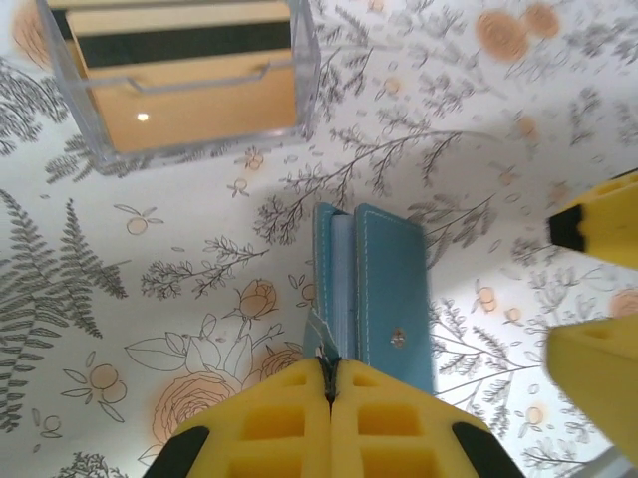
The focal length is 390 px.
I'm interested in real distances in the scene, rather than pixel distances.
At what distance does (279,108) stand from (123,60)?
0.069m

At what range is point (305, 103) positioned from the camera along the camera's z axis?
0.193m

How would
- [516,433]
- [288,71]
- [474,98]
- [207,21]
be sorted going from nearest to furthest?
[207,21] < [288,71] < [516,433] < [474,98]

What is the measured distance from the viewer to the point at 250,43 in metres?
0.168

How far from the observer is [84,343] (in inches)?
6.46

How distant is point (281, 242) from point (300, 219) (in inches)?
0.61

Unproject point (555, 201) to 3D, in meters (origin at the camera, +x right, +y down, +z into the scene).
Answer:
(0.147, -0.024, 0.242)

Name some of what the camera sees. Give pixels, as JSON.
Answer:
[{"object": "clear plastic box", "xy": [299, 90]}]

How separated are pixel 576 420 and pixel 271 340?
0.584ft

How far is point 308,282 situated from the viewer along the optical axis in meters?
0.193

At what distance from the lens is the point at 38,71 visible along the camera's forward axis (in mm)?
181

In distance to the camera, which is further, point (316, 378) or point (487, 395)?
point (487, 395)

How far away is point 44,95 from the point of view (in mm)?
180

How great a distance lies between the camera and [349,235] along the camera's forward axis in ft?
0.496

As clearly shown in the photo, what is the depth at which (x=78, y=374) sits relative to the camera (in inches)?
6.35

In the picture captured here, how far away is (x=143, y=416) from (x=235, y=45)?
16.4 centimetres

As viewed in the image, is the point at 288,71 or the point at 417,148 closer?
the point at 288,71

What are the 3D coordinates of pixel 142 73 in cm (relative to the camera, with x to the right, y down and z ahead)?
(-7.5, -6.9, 15.9)
